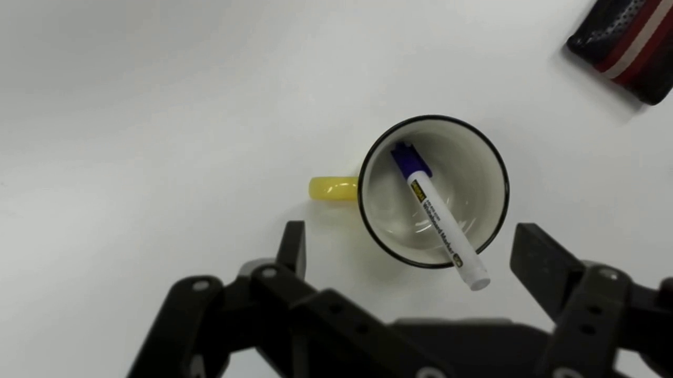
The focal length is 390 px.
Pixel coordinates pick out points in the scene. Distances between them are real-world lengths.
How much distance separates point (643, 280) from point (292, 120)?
33.4cm

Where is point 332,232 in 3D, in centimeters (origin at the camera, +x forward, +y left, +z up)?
(32.1, 0.6, -3.5)

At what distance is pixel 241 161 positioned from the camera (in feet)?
1.040

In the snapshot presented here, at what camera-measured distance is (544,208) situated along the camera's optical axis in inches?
13.03

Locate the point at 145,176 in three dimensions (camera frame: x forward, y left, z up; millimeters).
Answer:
(313, 157, 12)

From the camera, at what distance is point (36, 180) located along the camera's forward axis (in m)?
0.309

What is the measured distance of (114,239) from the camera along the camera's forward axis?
12.29 inches

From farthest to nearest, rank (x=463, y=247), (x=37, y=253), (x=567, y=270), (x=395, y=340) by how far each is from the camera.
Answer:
(x=37, y=253) → (x=463, y=247) → (x=567, y=270) → (x=395, y=340)

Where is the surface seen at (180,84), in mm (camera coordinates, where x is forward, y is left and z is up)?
(314, 129, 87)

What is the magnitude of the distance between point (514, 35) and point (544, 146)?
98 mm

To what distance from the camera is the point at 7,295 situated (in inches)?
12.11

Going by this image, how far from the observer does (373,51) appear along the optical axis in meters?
0.322

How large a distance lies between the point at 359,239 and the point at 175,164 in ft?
0.536

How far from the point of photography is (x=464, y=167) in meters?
0.281

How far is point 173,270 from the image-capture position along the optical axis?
0.315m

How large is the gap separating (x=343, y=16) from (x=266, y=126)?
0.366ft

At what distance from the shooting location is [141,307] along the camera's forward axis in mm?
314

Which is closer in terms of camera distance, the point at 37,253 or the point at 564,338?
the point at 564,338

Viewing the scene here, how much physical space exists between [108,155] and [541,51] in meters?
0.371

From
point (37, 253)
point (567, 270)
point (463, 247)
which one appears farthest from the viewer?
point (37, 253)

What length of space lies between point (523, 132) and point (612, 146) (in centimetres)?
8.0

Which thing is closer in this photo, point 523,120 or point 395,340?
point 395,340

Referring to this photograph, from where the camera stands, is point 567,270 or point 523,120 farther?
point 523,120
